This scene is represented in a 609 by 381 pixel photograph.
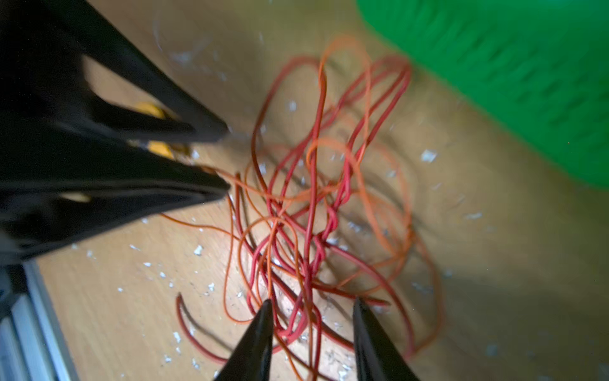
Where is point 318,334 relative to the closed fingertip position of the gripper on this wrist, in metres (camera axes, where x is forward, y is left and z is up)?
(0.034, -0.005, -0.032)

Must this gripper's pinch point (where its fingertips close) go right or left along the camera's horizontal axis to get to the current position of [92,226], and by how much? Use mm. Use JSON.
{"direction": "left", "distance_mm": 92}

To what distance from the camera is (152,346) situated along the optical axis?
16.9 centimetres

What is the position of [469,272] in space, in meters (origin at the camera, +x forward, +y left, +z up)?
(0.118, -0.088, -0.044)

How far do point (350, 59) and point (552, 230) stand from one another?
0.510 feet

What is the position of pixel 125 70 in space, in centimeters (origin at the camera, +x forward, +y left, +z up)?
(8.4, 7.4, 4.3)

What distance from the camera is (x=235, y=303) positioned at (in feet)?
0.507

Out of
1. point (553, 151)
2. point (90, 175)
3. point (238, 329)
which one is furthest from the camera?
point (238, 329)

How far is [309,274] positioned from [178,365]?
128mm

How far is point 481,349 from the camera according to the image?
0.111 m

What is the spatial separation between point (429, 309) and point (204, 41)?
277mm

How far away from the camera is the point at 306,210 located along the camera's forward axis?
150 millimetres

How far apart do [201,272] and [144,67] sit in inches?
5.35

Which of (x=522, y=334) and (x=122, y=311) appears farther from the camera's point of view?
(x=122, y=311)

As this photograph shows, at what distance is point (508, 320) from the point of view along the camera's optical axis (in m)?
0.110

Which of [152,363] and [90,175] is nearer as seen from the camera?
[90,175]

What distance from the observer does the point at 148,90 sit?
9.2 cm

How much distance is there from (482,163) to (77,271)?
350 mm

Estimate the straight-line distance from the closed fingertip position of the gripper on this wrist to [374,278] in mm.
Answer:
52

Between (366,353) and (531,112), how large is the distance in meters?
0.122

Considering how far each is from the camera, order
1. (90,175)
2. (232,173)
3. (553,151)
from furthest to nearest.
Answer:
(232,173), (553,151), (90,175)

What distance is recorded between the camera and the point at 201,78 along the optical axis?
201 mm

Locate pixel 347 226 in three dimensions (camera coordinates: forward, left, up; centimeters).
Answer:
(14.1, -2.4, -2.4)

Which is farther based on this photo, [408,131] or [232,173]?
[232,173]

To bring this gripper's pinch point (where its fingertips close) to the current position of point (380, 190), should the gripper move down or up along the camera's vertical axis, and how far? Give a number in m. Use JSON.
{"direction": "up", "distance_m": 0.049}

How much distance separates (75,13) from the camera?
0.235ft

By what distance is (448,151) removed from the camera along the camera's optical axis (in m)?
0.131
